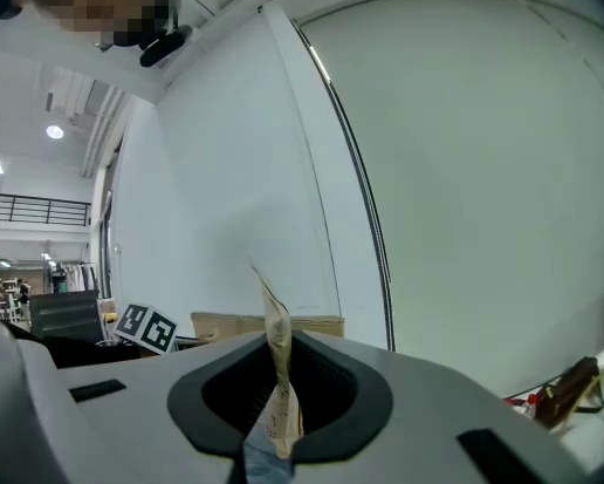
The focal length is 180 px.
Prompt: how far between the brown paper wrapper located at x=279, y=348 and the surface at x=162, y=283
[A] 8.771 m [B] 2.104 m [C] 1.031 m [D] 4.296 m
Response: [C] 1.031 m

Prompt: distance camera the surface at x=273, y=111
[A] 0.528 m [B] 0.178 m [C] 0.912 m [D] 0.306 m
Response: [A] 0.528 m

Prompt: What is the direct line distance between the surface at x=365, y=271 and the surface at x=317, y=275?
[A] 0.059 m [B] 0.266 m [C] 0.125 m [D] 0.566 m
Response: [C] 0.125 m

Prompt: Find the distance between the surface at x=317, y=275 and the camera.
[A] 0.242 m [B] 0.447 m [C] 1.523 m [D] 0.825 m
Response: [B] 0.447 m

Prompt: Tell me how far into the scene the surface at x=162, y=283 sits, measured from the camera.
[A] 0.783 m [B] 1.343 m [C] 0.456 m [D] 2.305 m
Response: [A] 0.783 m

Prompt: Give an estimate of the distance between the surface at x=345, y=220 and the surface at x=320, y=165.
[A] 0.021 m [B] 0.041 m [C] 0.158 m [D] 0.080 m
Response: [C] 0.158 m

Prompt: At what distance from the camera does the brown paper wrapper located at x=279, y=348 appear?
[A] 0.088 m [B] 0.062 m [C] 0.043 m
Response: [A] 0.088 m

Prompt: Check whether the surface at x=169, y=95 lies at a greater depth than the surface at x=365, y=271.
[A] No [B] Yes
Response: [B] Yes

